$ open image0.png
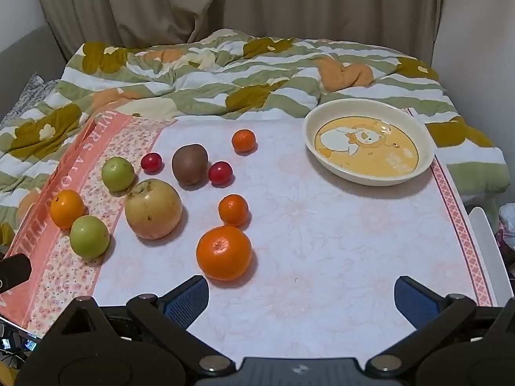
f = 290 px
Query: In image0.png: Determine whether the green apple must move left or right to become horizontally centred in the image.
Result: right
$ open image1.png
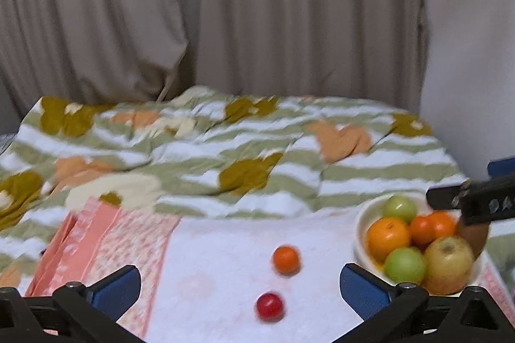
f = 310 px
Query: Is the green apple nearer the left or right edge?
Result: right
